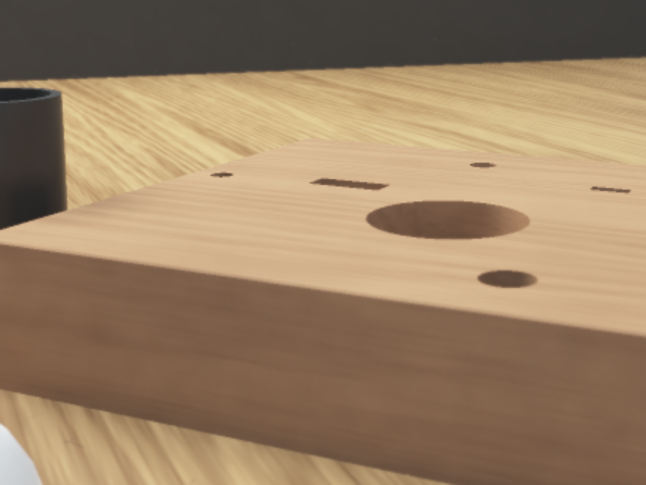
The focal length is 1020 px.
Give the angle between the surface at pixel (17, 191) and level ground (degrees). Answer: 88
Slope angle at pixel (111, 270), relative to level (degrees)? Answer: 90
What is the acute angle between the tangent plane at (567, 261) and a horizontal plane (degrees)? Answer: 0
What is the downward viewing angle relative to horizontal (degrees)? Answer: 15
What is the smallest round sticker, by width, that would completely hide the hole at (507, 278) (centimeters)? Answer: 1.3
